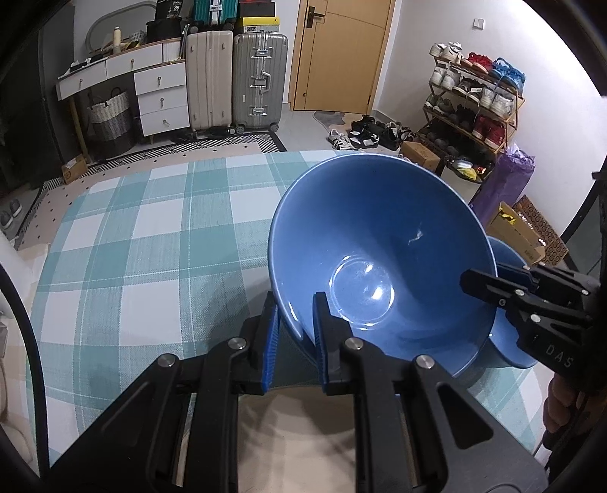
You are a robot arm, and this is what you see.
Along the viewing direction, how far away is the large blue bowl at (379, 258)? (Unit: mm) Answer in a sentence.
The range from the camera to the large blue bowl at (379, 258) is 224 mm.

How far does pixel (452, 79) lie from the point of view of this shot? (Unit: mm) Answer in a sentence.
Measured from the camera, pixel (452, 79) is 1183 mm away.

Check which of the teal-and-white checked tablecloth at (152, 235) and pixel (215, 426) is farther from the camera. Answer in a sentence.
In this photo, of the teal-and-white checked tablecloth at (152, 235) and pixel (215, 426), the more distant one is the teal-and-white checked tablecloth at (152, 235).

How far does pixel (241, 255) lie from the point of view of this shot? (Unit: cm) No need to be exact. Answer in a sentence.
Pixel (241, 255) appears at a camera distance of 32 cm.

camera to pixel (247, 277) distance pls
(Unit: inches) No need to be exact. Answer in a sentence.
From where the picture was taken, pixel (247, 277) is about 12 in away.

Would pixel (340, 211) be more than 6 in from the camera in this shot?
Yes

